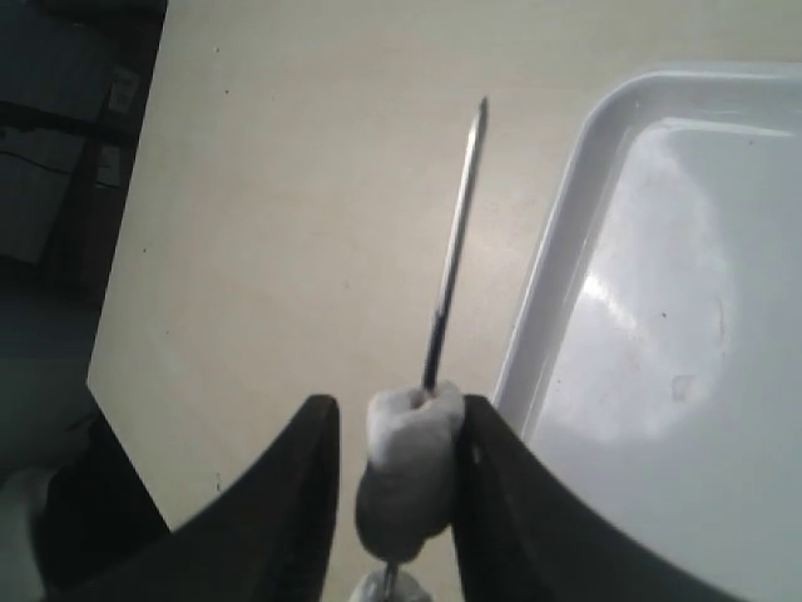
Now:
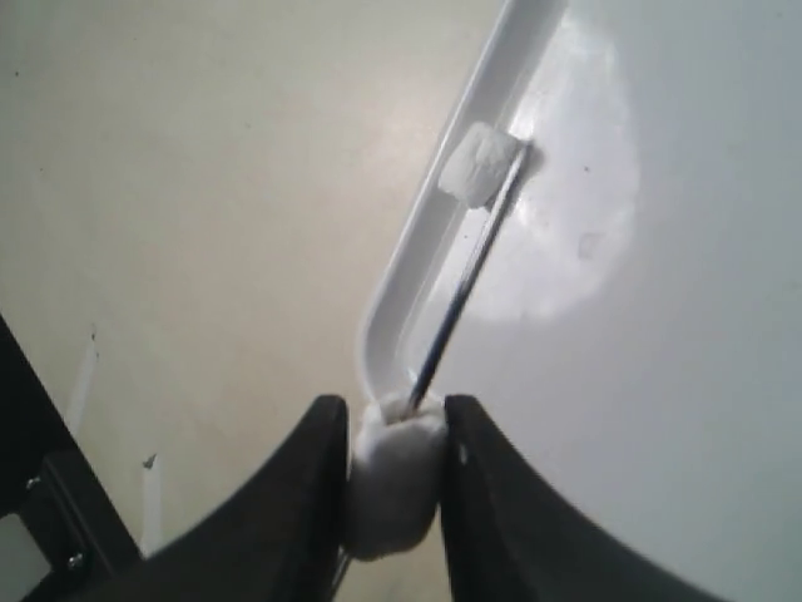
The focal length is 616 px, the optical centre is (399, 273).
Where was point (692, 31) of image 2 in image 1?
[746, 186]
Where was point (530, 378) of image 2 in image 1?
[644, 523]
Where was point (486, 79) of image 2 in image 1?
[559, 238]
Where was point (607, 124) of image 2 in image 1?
[679, 272]
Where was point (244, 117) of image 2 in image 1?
[342, 277]
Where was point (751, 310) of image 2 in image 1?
out of view
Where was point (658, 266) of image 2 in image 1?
[754, 406]
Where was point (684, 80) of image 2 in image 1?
[747, 230]
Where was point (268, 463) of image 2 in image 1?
on the gripper
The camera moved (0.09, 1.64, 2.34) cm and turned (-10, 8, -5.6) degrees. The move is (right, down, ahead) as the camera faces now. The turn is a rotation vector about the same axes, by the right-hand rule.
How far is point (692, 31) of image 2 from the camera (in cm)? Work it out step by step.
In image 1: (746, 186)
Lens distortion: small
Corrected for the turn = (746, 186) rotated by (10, -8, 5.6) degrees = (662, 112)
Parallax in y = 112 − 31 = 81 px
Pixels from centre = 112 − 273 = -161 px
Depth = (focal length × move down − pixels from centre × move ahead) ÷ parallax = (616 × 1.64 − (-161) × 2.34) ÷ 81 = (1010.24 − (-376.74)) ÷ 81 = 1386.98 ÷ 81 = 17.1 cm
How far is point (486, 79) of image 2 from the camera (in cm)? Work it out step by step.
In image 1: (559, 238)
Lens distortion: small
Corrected for the turn = (559, 238) rotated by (10, -8, 5.6) degrees = (480, 142)
Parallax in y = 142 − 79 = 63 px
Pixels from centre = 142 − 273 = -131 px
Depth = (focal length × move down − pixels from centre × move ahead) ÷ parallax = (616 × 1.64 − (-131) × 2.34) ÷ 63 = (1010.24 − (-306.54)) ÷ 63 = 1316.78 ÷ 63 = 20.9 cm
